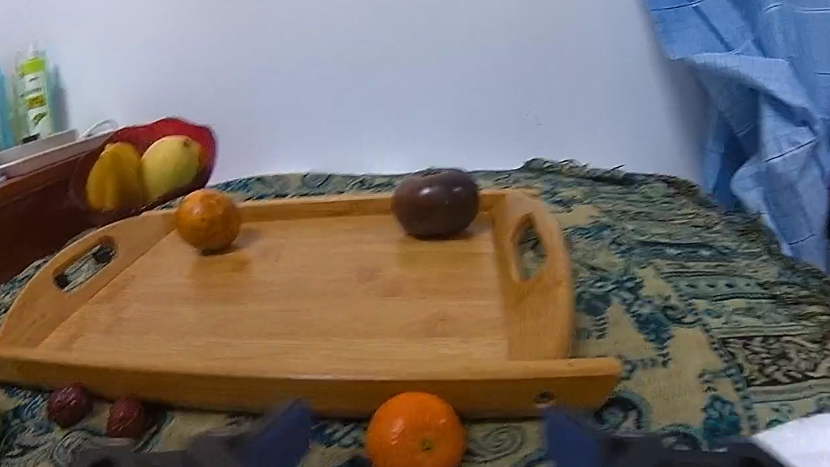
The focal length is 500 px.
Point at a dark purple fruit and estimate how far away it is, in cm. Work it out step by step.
Pixel: (435, 203)
Opposite edges: (391, 206), (479, 203)
Size in the image = √((479 − 391)² + (206 − 203)²) = 88 px
Physical size ≈ 6.6 cm
Distance = focal length × physical size ÷ size in the image = 500 × 6.6 ÷ 88 = 37.5 cm
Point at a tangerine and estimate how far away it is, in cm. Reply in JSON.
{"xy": [415, 440], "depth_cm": 16.9}
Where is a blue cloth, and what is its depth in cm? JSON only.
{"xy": [821, 44], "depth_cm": 48.4}
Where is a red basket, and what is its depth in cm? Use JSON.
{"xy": [207, 141], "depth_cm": 61.4}
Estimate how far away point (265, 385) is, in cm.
19.9
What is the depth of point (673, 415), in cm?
19.7
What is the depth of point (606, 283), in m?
0.306
